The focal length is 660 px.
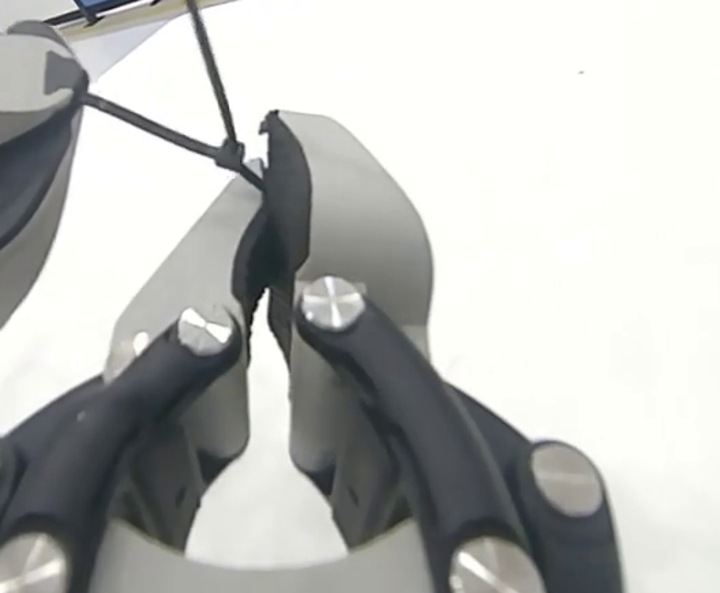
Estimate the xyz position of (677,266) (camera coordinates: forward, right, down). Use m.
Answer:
(0.223, 0.105, -0.014)

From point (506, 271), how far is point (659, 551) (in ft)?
0.342

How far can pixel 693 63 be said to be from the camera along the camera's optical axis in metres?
0.288

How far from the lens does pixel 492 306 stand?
24.0 centimetres

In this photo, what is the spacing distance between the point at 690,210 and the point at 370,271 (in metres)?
0.182

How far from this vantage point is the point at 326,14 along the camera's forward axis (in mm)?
500

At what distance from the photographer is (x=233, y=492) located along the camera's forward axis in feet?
0.742

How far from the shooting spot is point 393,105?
36.2cm

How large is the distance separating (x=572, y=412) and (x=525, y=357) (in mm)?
24

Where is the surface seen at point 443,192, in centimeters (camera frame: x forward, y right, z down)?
(29.4, 4.0, -5.2)

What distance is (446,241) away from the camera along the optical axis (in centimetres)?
27.3

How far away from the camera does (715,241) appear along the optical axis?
224mm

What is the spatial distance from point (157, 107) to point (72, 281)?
216 mm

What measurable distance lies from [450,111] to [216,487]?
225 millimetres

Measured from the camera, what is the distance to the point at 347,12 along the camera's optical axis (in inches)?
19.11

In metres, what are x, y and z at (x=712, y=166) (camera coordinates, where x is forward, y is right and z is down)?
(0.245, 0.133, -0.052)

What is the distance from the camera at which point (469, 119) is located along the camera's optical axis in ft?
1.061

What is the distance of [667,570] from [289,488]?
10.7 cm
